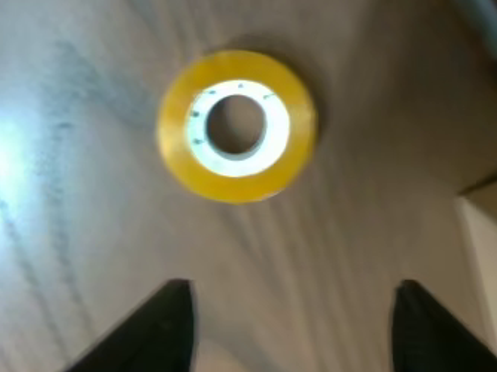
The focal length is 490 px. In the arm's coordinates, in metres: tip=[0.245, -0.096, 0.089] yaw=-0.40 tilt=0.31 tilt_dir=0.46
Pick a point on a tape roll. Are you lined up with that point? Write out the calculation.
Tape roll: pixel (228, 177)
Where the gripper would land: (239, 175)
Gap right in the picture ≈ -0.004 m
Gap up in the picture ≈ -0.001 m
Picture right, in the arm's axes = (cos(yaw), sin(yaw)) = (cos(-0.40), sin(-0.40)) = (0.921, -0.389)
Picture up, in the arm's axes = (-sin(yaw), cos(yaw)) = (0.389, 0.921)
Move = gap right · picture right + gap up · picture up = -0.004 · (0.921, -0.389) + (-0.001) · (0.389, 0.921) = (-0.004, 0.001) m
Target = tip + move = (0.245, -0.096) + (-0.004, 0.001) = (0.241, -0.095) m
Distance to move = √((-0.004)² + 0.001²) = 0.004 m
Lined up (within 0.02 m)? 0.004 < 0.02, so yes
